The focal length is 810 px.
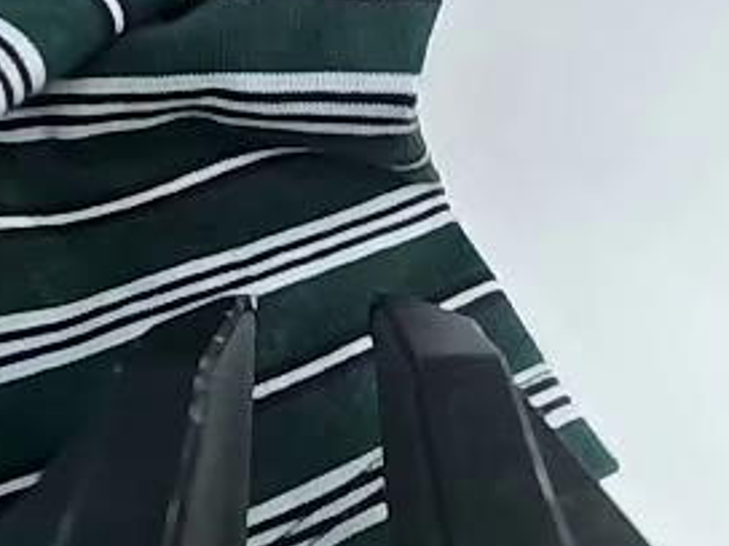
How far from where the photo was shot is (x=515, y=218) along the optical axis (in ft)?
0.491

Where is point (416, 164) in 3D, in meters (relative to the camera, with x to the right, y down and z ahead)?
(0.009, -0.020, 0.150)

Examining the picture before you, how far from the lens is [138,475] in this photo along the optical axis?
63 mm

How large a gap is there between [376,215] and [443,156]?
1.8 cm

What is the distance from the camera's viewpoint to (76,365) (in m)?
0.118

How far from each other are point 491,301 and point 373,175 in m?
0.031

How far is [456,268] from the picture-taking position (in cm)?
14.1

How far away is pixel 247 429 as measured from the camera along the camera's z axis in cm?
8.8

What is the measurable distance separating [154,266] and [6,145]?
31 millimetres

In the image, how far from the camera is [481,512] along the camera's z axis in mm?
62

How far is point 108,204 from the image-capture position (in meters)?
0.131

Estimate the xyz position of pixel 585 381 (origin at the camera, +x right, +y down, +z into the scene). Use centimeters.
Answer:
(3.6, 1.8, 13.7)

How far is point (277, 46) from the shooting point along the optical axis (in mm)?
141

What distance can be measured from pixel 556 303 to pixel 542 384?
1.6 centimetres

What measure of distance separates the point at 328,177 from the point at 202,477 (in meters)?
0.087

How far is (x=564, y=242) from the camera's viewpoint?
0.494 ft

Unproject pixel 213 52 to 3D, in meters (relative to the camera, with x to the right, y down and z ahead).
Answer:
(-0.026, -0.038, 0.139)
